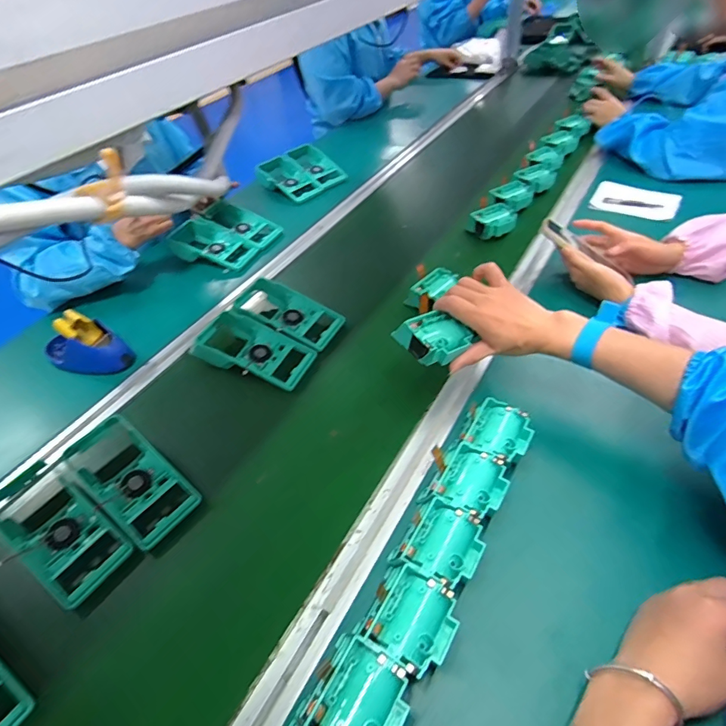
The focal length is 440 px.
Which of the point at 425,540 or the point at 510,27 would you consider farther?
the point at 510,27

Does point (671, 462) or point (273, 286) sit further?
point (273, 286)

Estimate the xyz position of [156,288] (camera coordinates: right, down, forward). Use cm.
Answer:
(-43.8, -15.7, 93.5)

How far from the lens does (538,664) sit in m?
0.381

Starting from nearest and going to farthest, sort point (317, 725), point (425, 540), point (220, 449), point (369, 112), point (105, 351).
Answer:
point (317, 725), point (425, 540), point (220, 449), point (105, 351), point (369, 112)

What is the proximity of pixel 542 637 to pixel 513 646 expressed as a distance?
2.9cm

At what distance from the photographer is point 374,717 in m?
0.338

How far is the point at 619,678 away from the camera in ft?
1.108

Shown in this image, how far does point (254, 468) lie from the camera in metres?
0.575

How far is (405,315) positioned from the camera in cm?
78.0

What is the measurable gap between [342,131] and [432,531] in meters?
1.454

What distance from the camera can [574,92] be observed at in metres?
1.436

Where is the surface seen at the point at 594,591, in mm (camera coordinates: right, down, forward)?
(228, 226, 435)

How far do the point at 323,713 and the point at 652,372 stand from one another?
0.436 meters

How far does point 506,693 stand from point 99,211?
1.458 ft

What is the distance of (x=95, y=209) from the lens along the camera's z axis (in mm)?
140

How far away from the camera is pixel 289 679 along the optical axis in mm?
403

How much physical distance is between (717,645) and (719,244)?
604 millimetres

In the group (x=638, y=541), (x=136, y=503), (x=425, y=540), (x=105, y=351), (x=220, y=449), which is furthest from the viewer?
(x=105, y=351)

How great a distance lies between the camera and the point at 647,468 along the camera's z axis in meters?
0.526

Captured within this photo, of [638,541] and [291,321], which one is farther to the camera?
[291,321]

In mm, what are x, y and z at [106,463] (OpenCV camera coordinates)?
(-349, 137, 600)

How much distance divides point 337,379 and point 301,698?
13.75 inches
